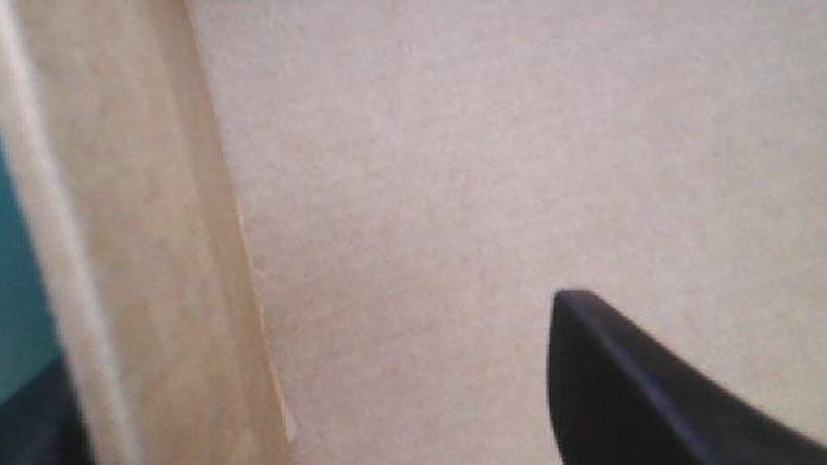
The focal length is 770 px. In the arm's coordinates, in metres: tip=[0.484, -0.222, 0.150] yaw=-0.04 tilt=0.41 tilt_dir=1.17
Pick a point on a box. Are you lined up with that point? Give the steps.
Box: at (433, 69)
Where the gripper would land: (310, 279)
Gap right in the image ≈ 0.032 m
Gap up in the image ≈ 0.051 m
Image right, in the arm's axes = (cos(yaw), sin(yaw)) = (cos(-0.04), sin(-0.04)) = (0.999, -0.040)
Image up, in the arm's axes = (-sin(yaw), cos(yaw)) = (0.040, 0.999)
Move = gap right × image right + gap up × image up = 0.032 × (0.999, -0.040) + 0.051 × (0.040, 0.999) = (0.034, 0.050) m
New position = tip + move = (0.484, -0.222) + (0.034, 0.050) = (0.518, -0.172) m
Length of the move = √(0.034² + 0.050²) = 0.060 m
Lined up (within 0.02 m)? 0.060 ≥ 0.02, so no
